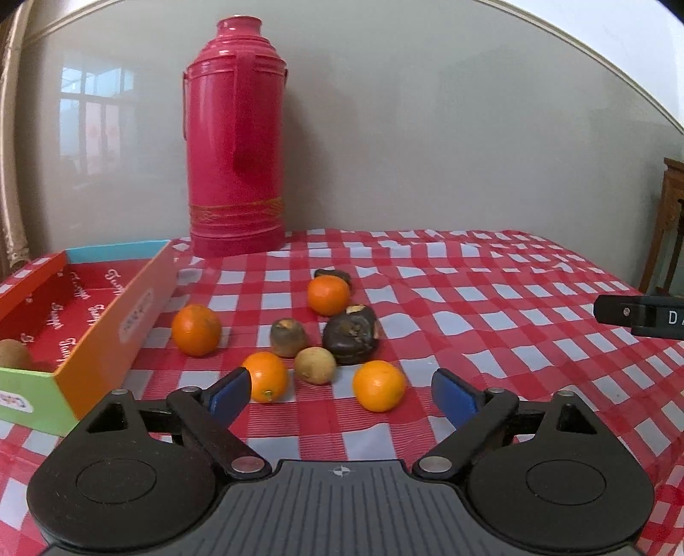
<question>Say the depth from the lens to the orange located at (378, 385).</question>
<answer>18.6 centimetres</answer>
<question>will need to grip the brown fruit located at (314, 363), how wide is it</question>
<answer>2.8 centimetres</answer>
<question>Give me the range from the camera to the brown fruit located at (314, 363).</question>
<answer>20.7 centimetres</answer>
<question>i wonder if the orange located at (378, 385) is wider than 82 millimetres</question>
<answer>no</answer>
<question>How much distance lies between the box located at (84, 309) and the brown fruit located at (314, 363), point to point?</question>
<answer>28.3 centimetres</answer>
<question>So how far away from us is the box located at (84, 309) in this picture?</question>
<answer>27.5 centimetres</answer>
